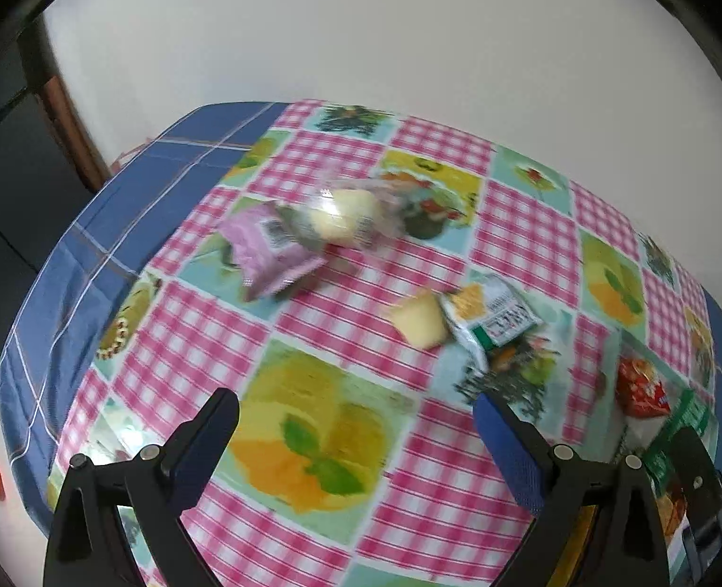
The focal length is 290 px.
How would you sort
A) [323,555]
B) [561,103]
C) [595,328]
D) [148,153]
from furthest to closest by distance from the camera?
[148,153] > [561,103] > [595,328] > [323,555]

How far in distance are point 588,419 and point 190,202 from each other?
47.0 centimetres

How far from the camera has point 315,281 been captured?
23.9 centimetres

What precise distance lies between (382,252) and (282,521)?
0.227 metres

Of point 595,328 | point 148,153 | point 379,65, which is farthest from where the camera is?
point 148,153

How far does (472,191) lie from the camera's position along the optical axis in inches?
11.23

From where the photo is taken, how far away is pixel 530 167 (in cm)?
30.8

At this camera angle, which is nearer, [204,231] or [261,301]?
[261,301]

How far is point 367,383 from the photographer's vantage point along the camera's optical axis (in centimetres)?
19.7

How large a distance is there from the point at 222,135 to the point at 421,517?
52.9 cm

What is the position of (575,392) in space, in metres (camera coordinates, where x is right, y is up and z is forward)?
(0.184, -0.081, 0.188)

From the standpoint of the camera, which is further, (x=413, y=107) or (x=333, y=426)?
(x=413, y=107)

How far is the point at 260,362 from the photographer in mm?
202

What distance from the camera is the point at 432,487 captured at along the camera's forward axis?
0.159 metres

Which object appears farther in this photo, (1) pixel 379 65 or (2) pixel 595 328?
(1) pixel 379 65

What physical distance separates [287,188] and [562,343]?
312mm

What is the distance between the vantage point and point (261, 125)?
383mm

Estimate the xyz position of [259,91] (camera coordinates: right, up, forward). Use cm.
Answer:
(-18.1, 37.2, 41.3)

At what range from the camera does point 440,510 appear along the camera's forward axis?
150 millimetres

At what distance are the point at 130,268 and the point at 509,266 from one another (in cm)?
39.1

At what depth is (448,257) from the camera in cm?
24.9

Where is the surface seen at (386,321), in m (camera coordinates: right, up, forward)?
(0.019, -0.021, 0.221)

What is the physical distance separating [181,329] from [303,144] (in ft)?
0.856
